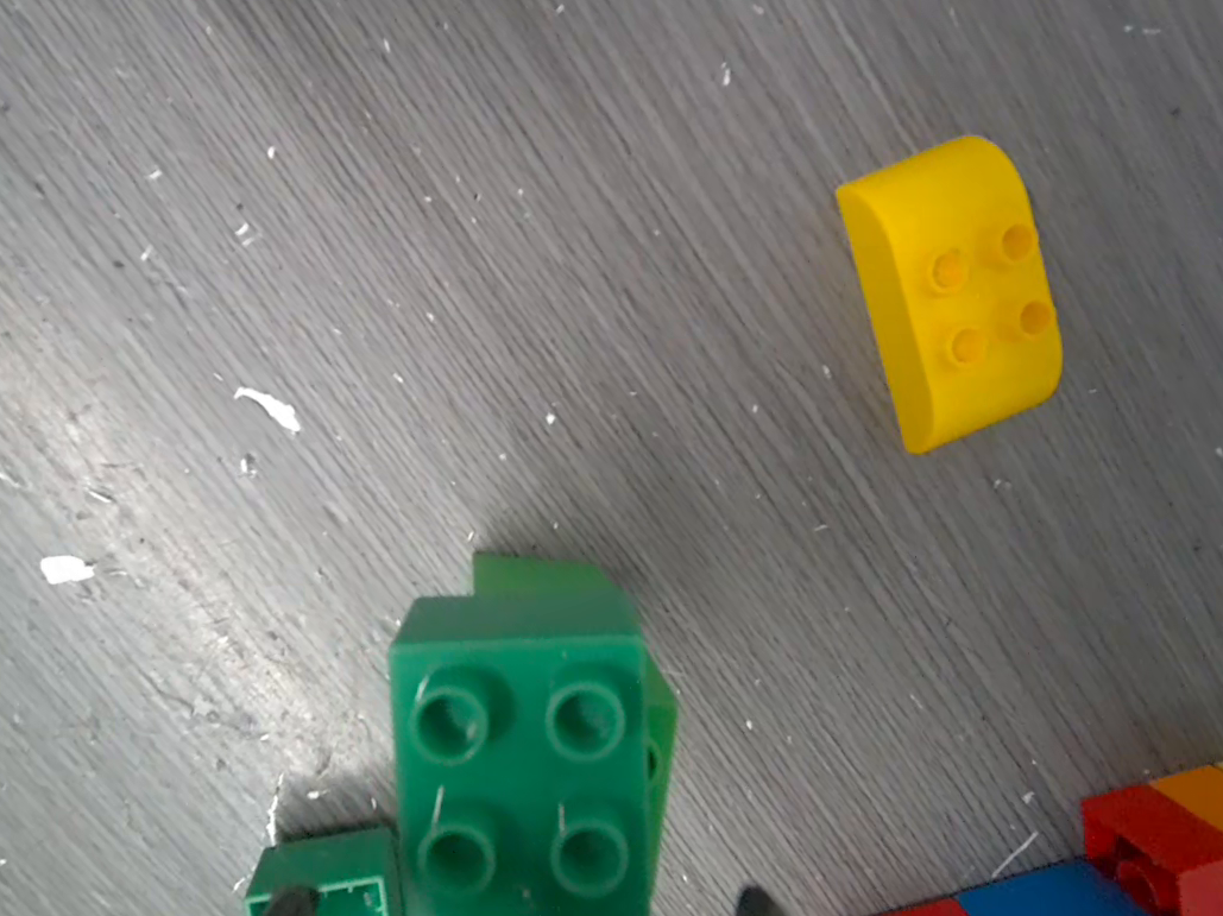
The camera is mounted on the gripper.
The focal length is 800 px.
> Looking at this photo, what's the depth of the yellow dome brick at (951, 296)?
The depth is 173 millimeters.
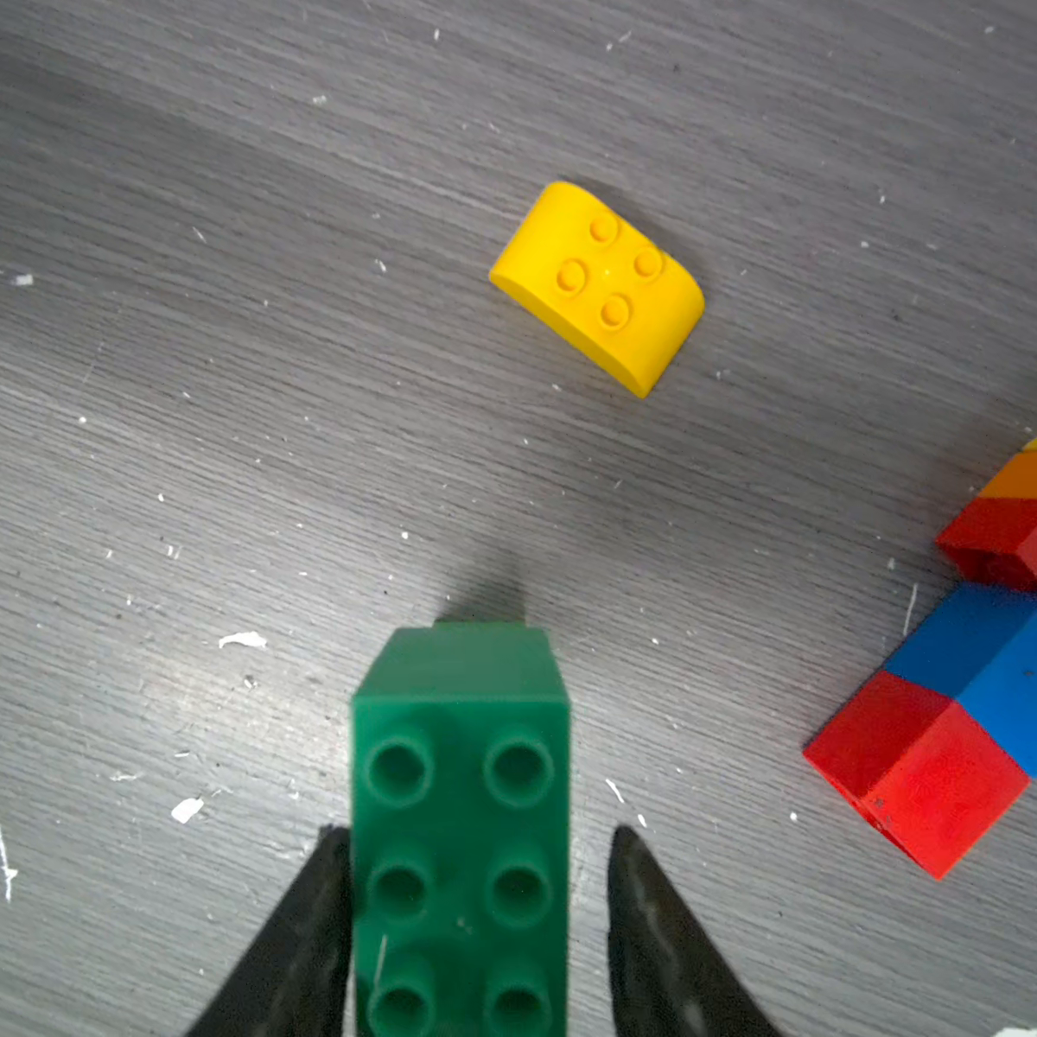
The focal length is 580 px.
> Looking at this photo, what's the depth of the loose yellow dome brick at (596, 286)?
The depth is 169 millimeters.
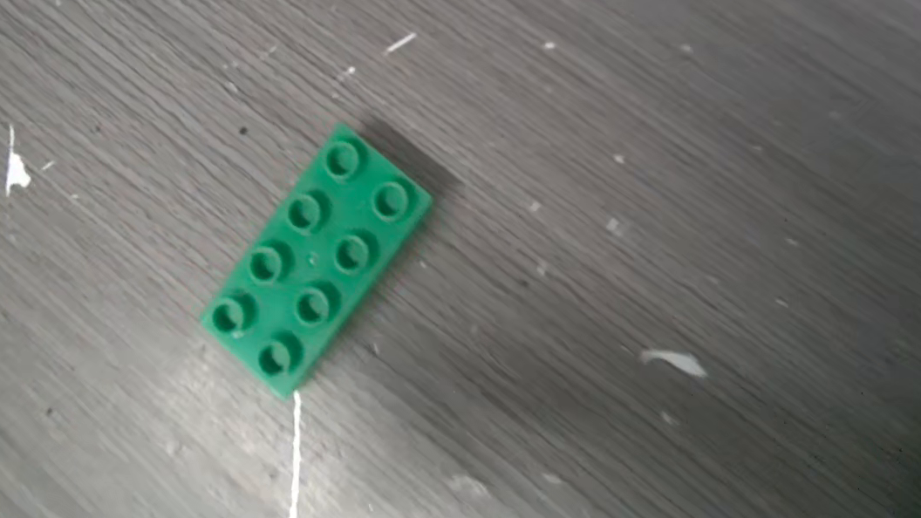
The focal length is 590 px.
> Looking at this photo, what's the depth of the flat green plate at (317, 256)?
The depth is 150 millimeters.
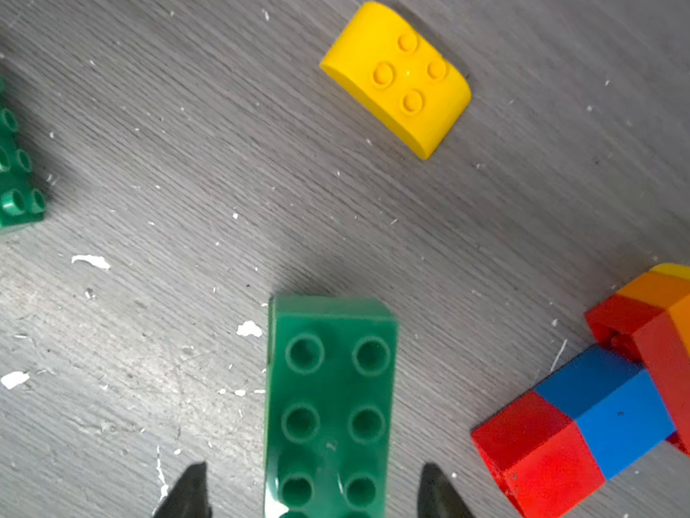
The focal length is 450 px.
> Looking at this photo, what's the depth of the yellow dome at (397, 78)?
The depth is 184 millimeters.
